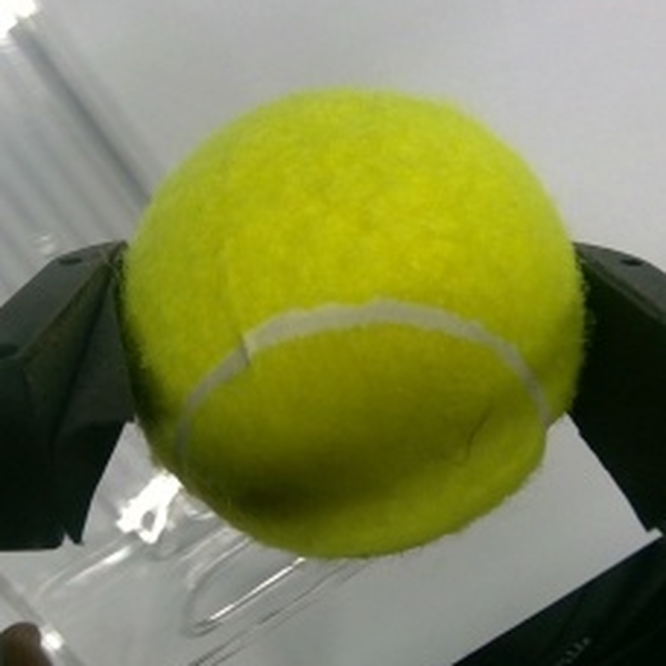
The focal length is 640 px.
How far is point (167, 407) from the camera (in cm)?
7.9
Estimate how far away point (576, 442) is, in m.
0.260
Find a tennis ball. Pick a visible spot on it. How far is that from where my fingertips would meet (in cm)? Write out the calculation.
Where the fingertips would meet: at (343, 297), depth ≈ 10.8 cm
Tennis ball: at (351, 281), depth ≈ 6.9 cm
Forward = object depth − fingertip depth = 6.9 − 10.8 = -3.9 cm
Right of the fingertips ≈ -0.1 cm
Down from the fingertips ≈ 0.0 cm
Distance = √(forward² + right² + down²) = √((-3.9)² + (-0.1)² + 0.0²) = 3.9 cm
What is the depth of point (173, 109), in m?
0.217
